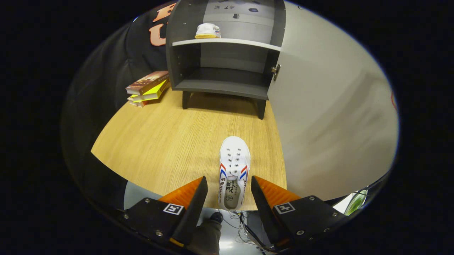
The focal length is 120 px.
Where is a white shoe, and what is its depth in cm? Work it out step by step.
Position in the image: (234, 166)
Opposite edges: (219, 173), (248, 174)
Size in pixels = √((248 − 219)² + (174 − 173)²) = 29 px
Physical size ≈ 6.7 cm
Depth = focal length × physical size ÷ size in pixels = 120 × 6.7 ÷ 29 = 27.7 cm
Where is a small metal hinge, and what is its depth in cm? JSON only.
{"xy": [276, 71], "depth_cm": 26.6}
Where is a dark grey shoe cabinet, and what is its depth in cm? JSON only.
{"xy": [223, 53], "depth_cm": 47.2}
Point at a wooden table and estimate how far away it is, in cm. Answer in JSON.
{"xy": [159, 141], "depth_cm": 34.1}
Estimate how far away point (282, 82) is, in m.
0.250
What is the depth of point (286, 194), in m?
0.088
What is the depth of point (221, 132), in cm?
38.1
